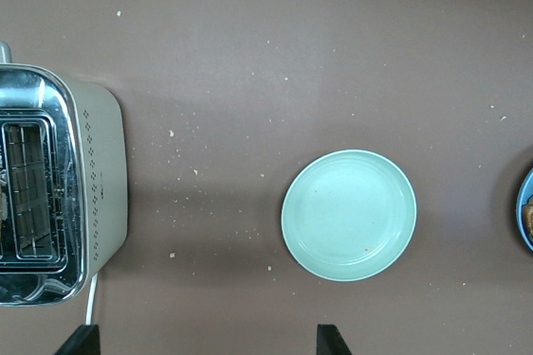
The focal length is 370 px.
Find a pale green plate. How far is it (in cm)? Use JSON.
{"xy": [350, 214], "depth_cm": 55.0}
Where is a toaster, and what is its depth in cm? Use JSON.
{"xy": [107, 190], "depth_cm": 44.3}
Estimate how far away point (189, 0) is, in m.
0.498
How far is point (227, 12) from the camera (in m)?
0.501
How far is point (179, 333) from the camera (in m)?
0.591
